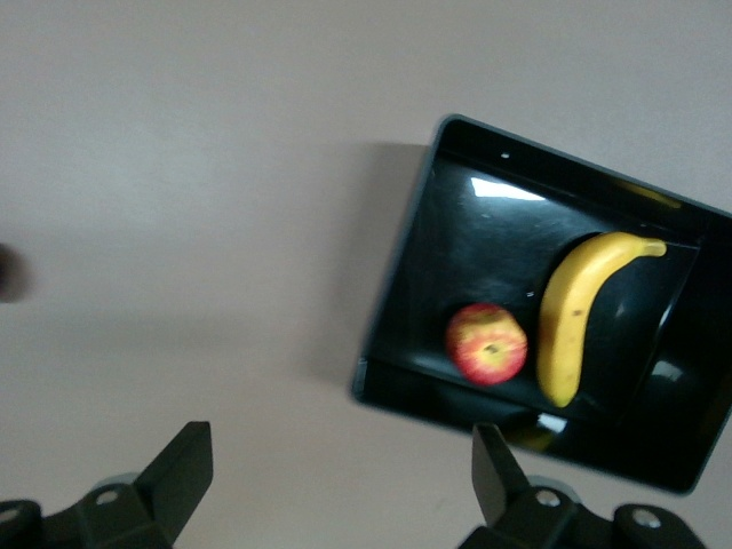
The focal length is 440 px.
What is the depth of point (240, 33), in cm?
40.6
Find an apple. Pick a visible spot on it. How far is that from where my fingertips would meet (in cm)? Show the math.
Where the fingertips would meet: at (341, 447), depth ~ 16.4 cm
Apple: at (484, 336), depth ~ 39.9 cm
Ahead = object depth - fingertip depth = 39.9 - 16.4 = 23.5 cm
Right of the fingertips ~ 11.4 cm
Down from the fingertips ~ -1.1 cm
Total distance = sqrt(ahead**2 + right**2 + down**2) = sqrt(23.5**2 + 11.4**2 + (-1.1)**2) = 26.1 cm
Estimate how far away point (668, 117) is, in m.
0.43
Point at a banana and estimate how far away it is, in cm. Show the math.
Pixel: (590, 263)
Edge pixels: (538, 375), (628, 233)
Apparent span = sqrt((628 - 538)**2 + (375 - 233)**2) = 168 px
True span ~ 16.2 cm
Depth = focal length * true span / apparent span = 440 * 16.2 / 168 = 42.4 cm
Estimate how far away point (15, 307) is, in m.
0.45
